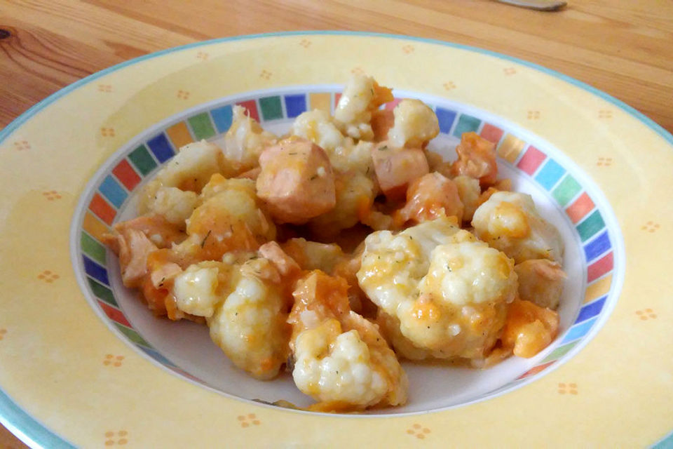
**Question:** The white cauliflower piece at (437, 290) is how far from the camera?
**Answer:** around 11.7in

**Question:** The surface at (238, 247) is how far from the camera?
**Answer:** around 12.6in

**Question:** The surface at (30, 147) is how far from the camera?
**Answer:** around 13.4in

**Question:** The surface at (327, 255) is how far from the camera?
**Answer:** around 13.0in

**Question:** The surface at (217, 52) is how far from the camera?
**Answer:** around 15.8in

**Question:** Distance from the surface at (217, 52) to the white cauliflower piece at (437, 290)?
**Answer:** around 6.1in

